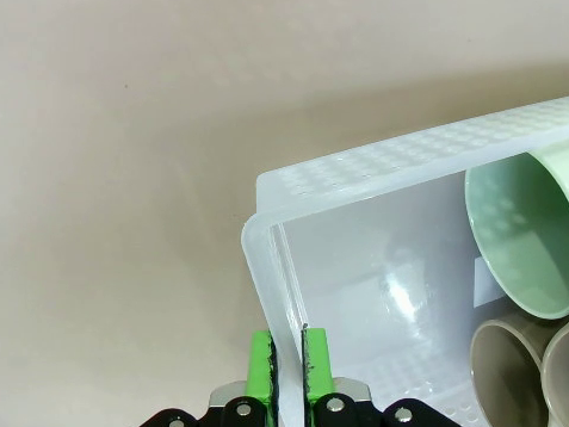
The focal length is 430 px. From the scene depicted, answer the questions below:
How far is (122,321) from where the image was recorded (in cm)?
26.1

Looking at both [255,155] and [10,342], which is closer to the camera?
[255,155]

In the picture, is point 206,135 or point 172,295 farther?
point 172,295

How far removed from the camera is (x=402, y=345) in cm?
26.2

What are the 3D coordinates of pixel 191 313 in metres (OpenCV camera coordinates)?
(-0.058, 0.062, 0.260)

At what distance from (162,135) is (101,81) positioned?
0.147 ft

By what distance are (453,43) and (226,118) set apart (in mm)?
129

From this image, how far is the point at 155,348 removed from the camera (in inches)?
10.62

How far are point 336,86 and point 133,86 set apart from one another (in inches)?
4.17

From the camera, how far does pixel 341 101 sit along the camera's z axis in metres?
0.218

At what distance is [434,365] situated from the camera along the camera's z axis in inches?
10.56

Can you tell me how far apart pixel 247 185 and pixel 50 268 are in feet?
0.455

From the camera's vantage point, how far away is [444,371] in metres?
0.269

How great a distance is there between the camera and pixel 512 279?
0.194 m

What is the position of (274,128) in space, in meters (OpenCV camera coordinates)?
(-0.005, -0.044, 0.222)

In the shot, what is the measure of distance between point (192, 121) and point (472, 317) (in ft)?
0.681

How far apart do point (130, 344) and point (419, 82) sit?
240 millimetres

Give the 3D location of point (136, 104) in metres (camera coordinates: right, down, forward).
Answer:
(-0.077, -0.058, 0.214)

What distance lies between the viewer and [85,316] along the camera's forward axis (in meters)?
0.259

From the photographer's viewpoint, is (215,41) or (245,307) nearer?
(215,41)

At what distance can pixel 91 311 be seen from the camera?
25.8 cm
